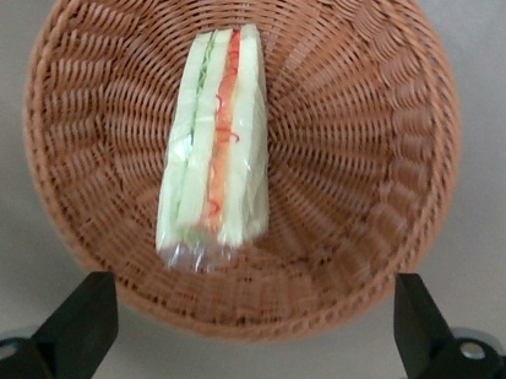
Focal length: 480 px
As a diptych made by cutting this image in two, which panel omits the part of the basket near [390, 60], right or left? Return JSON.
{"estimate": "left"}
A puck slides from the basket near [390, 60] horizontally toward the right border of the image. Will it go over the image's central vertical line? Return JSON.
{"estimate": "no"}
